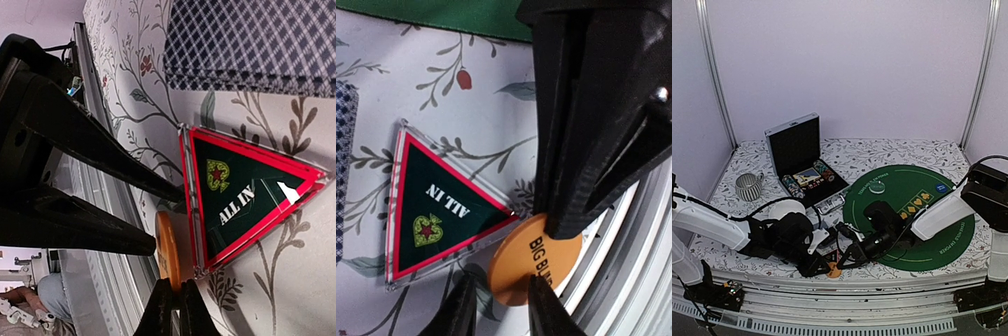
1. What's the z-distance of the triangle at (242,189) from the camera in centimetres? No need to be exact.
8
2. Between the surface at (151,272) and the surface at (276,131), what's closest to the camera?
surface at (276,131)
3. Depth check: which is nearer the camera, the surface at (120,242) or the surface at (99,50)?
surface at (120,242)
